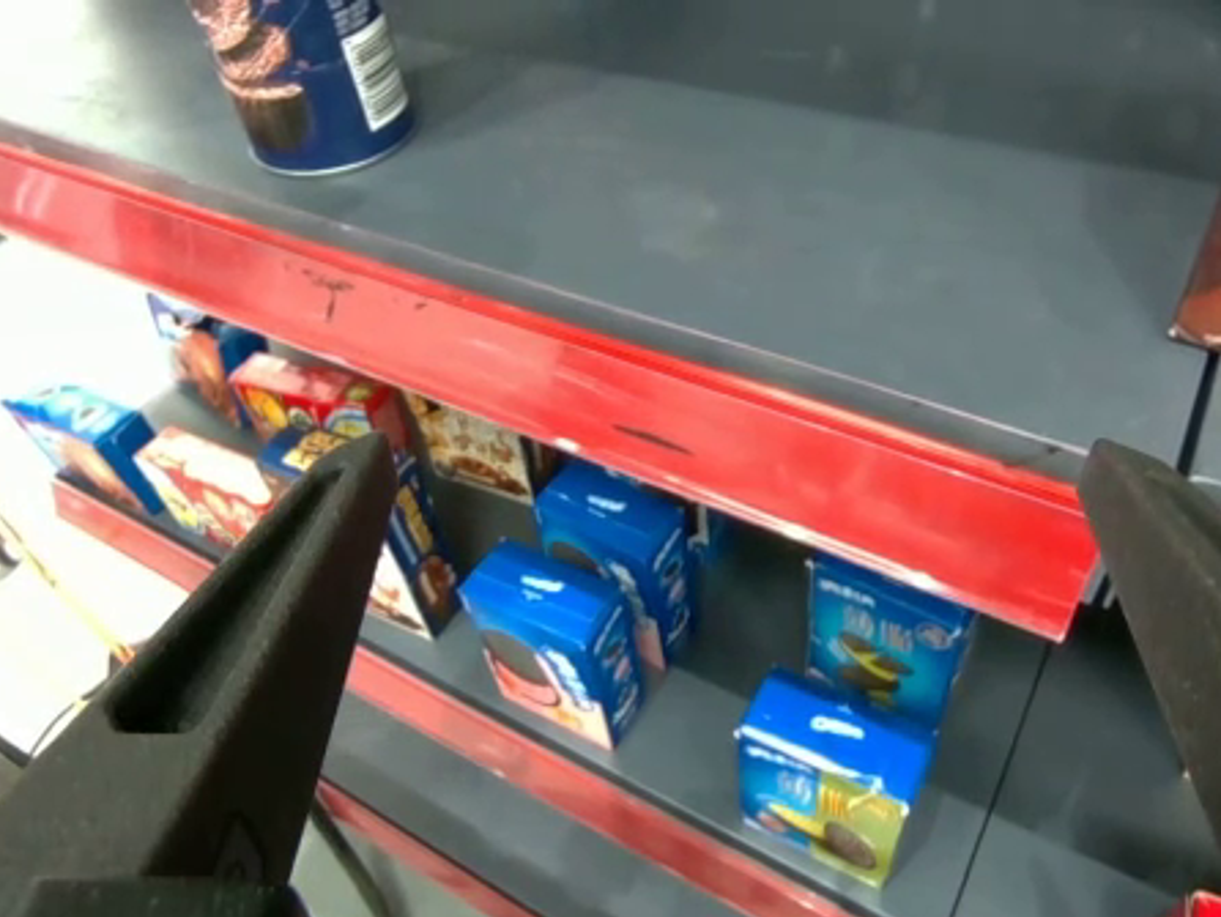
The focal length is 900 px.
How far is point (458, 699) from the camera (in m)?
0.657
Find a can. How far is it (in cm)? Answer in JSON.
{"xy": [305, 50], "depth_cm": 31.8}
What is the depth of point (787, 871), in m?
0.576
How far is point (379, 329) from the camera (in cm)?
32.0
